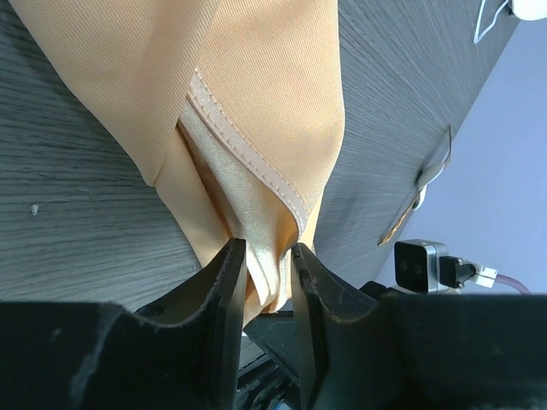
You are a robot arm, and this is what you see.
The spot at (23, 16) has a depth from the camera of 0.077 m.
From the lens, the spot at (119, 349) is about 0.035 m away.
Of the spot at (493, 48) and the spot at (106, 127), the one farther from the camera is the spot at (493, 48).
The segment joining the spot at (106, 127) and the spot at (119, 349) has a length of 0.085 m.
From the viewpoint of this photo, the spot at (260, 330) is 0.224 m away.
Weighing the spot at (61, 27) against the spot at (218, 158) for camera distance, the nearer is the spot at (61, 27).
